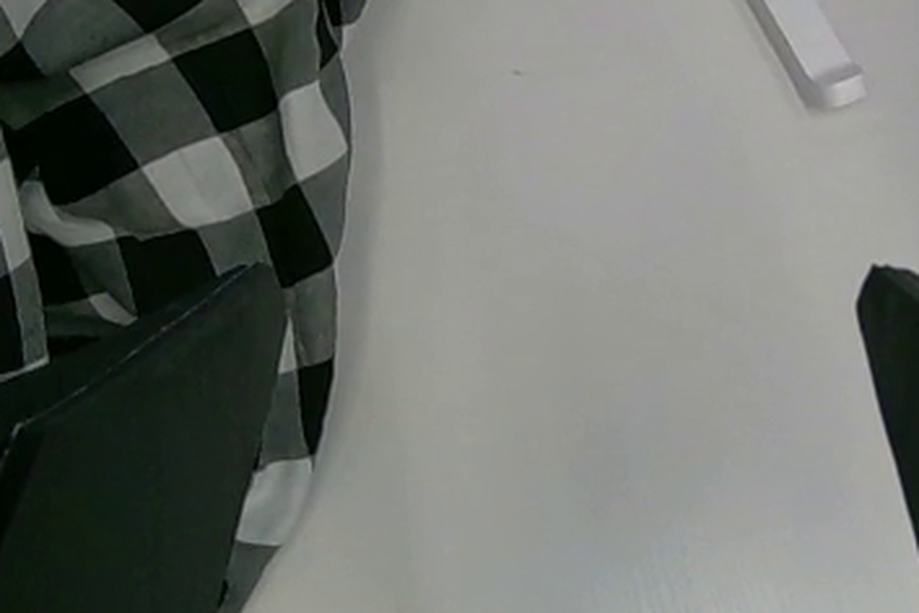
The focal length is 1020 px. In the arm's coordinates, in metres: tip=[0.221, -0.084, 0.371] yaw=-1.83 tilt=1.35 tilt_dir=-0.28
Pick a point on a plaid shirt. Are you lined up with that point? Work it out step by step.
Plaid shirt: at (50, 94)
Going straight down, the gripper lands at: (514, 563)
Offset right in the picture ≈ -0.206 m
Offset up in the picture ≈ 0.170 m
Picture right, in the arm's axes = (cos(yaw), sin(yaw)) = (cos(-1.83), sin(-1.83)) = (-0.256, -0.967)
Picture up, in the arm's axes = (-sin(yaw), cos(yaw)) = (0.967, -0.256)
Move = offset right × picture right + offset up × picture up = -0.206 × (-0.256, -0.967) + 0.170 × (0.967, -0.256) = (0.217, 0.156) m
Goal = tip + move = (0.221, -0.084) + (0.217, 0.156) = (0.438, 0.072) m
Distance to move = √(0.217² + 0.156²) = 0.267 m
Lined up (within 0.02 m)? 0.267 ≥ 0.02, so no
